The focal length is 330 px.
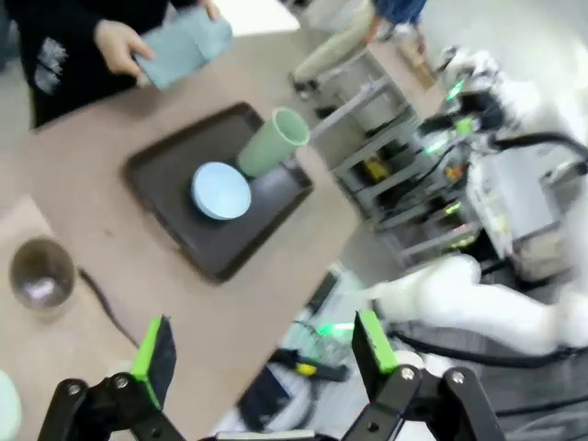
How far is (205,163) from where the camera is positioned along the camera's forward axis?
2.224ft

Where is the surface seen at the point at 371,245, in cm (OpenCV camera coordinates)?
(64.3, 13.9, 248.5)

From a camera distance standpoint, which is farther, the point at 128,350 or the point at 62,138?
the point at 62,138

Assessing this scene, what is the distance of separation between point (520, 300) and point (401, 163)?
7.153 feet

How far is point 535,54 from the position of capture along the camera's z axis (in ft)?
10.44

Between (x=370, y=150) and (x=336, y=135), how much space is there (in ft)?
1.85

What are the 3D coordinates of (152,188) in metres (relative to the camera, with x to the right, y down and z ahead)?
(-0.251, -0.072, 0.582)

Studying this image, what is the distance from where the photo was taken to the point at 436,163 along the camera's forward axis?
2032mm

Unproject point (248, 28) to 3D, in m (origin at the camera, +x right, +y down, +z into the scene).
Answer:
(-0.136, -0.701, 1.025)

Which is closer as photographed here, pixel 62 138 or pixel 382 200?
pixel 62 138

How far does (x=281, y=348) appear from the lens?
77.6cm

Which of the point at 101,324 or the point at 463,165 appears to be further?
the point at 463,165

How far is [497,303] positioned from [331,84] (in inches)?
118.39

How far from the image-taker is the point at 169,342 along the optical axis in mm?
129

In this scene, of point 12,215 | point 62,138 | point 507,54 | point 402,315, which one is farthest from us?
point 507,54

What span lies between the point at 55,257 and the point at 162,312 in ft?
0.73

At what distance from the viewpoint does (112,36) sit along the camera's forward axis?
0.43 metres

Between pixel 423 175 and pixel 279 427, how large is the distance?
194.4 cm

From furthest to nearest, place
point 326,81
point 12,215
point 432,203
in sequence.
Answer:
point 326,81 → point 432,203 → point 12,215

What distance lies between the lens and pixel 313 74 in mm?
2499

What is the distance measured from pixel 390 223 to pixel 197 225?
2.06m

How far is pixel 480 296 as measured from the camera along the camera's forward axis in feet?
1.99

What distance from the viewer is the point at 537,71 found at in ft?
10.67
